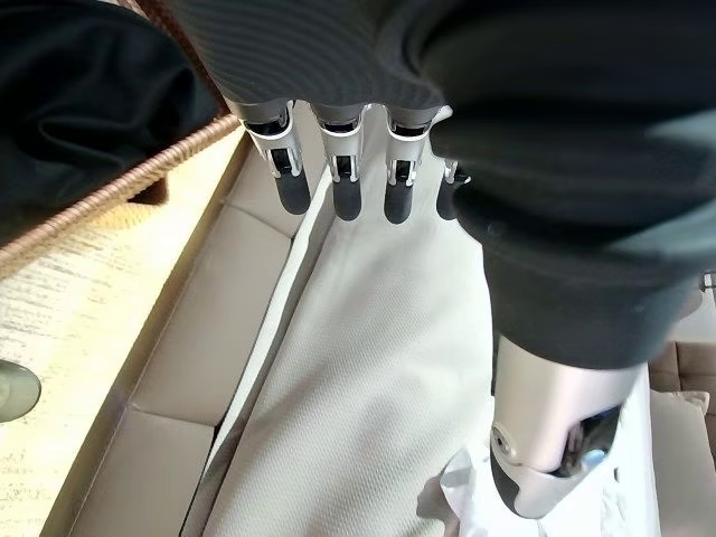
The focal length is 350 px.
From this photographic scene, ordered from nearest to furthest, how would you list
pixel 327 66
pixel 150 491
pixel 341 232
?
pixel 327 66
pixel 150 491
pixel 341 232

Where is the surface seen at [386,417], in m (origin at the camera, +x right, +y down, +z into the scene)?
(0.016, 0.112, 0.304)

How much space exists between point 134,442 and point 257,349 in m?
0.127

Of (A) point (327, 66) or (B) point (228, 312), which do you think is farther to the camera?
(B) point (228, 312)

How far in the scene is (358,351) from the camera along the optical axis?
32.9 centimetres

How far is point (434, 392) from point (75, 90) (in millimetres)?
395

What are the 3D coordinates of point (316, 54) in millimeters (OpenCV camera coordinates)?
(-11, -48, 71)

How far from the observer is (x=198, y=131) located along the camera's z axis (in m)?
0.375

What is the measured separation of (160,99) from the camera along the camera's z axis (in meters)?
0.334

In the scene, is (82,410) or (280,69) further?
(82,410)

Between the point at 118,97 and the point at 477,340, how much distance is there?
394mm

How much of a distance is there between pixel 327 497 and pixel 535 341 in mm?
282

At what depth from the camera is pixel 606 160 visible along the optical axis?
0.044m

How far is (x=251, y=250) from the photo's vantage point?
1.271 feet

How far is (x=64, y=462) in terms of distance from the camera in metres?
0.410

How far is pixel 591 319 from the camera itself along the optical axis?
5.7cm

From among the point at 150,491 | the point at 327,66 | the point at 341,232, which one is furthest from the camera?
the point at 341,232

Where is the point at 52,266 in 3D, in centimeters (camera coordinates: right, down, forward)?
(-38.6, -2.7, 42.6)

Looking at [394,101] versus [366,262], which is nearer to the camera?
[394,101]

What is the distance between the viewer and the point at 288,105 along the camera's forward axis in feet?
0.384

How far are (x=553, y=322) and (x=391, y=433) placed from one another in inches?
10.55

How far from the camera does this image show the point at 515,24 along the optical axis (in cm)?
4.3
